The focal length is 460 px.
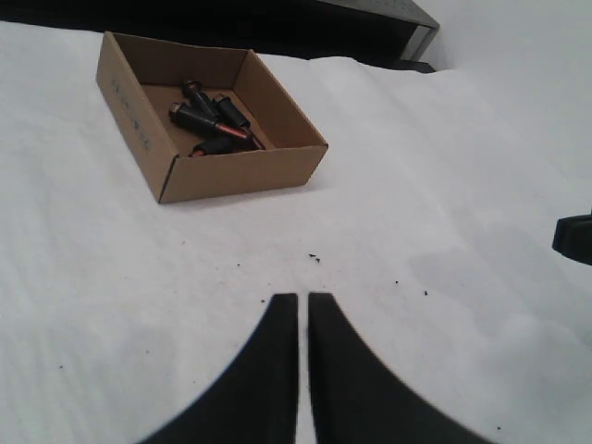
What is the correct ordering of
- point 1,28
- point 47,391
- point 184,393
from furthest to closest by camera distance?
point 1,28 > point 184,393 > point 47,391

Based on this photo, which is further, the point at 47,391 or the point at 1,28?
the point at 1,28

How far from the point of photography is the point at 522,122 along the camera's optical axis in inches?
30.63

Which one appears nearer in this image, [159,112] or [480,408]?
[480,408]

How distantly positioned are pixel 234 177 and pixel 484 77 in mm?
632

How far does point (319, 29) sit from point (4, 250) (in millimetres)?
565

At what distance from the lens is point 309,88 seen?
583 mm

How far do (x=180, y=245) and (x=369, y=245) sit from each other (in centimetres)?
17.5

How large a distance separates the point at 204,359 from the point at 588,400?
0.34 meters

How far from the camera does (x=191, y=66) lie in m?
0.45

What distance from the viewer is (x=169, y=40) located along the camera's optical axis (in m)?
0.53

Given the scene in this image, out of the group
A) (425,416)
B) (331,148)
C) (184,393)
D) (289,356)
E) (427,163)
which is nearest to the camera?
(425,416)

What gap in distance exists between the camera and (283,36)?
675 mm

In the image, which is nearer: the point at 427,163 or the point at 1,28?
the point at 1,28

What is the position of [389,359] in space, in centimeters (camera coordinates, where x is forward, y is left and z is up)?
(33.5, -6.8, -11.5)

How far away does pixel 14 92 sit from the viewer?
0.36m

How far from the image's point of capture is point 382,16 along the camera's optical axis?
76.5 cm

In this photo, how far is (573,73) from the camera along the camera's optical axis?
70.8 cm

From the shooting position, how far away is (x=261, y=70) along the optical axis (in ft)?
1.50

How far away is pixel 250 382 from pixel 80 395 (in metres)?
0.20

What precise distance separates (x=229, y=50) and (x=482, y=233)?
13.31 inches

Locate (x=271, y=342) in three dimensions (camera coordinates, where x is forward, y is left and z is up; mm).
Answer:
(89, 5, -27)

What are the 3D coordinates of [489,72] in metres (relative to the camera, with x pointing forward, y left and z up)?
(0.813, -0.341, 0.230)
